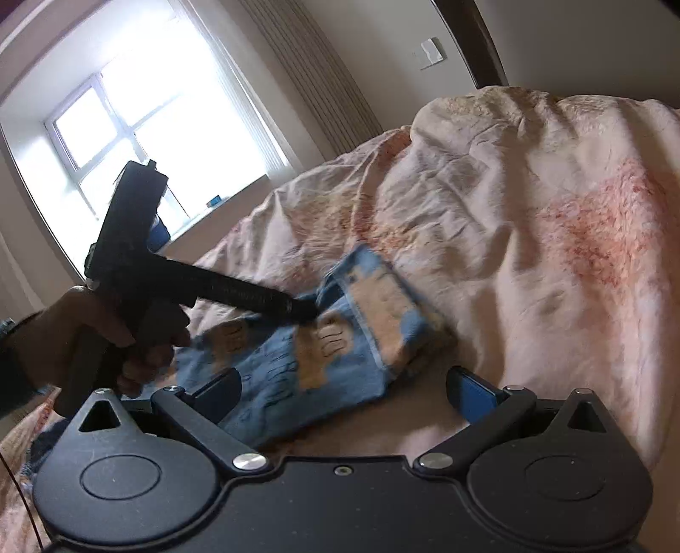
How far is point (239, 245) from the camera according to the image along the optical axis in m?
0.462

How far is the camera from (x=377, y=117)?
1.460m

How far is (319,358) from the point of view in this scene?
19.7 centimetres

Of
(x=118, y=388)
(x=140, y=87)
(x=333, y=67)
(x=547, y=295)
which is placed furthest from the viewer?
(x=140, y=87)

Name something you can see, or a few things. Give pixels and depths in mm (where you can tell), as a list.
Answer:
- pants [340, 336]: 202 mm
- window [140, 110]
- rumpled pink bedspread [552, 204]: 208 mm

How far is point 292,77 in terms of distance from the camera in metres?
1.305

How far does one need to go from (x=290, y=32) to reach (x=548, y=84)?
141.6cm

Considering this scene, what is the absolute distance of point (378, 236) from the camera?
0.294m

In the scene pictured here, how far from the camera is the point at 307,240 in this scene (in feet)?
1.187

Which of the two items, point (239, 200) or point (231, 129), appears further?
point (231, 129)

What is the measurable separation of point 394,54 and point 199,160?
160.1 cm

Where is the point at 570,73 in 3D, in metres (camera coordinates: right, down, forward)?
(0.371, -0.366, 0.331)

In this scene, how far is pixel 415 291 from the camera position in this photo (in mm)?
196

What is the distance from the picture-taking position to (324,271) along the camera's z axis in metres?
0.299

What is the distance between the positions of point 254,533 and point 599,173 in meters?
0.292

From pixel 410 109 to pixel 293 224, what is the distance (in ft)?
3.662

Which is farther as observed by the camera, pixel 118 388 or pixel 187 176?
pixel 187 176

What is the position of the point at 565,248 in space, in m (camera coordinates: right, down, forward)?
(0.136, -0.029, 0.164)
